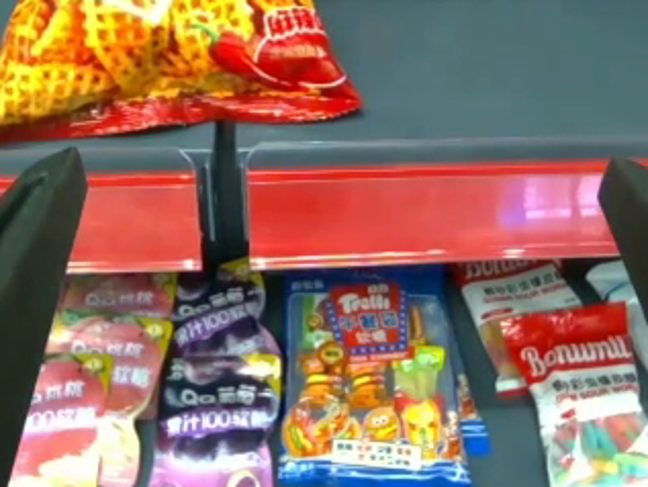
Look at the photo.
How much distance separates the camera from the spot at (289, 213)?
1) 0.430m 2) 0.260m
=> 2) 0.260m
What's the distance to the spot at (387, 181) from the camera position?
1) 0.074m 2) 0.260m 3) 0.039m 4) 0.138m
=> 2) 0.260m
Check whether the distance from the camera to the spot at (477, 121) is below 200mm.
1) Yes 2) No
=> 2) No
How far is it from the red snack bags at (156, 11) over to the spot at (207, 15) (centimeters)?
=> 1.8cm
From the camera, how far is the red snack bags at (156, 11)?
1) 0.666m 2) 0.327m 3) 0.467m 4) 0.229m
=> 4) 0.229m
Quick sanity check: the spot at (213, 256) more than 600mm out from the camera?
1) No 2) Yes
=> 1) No
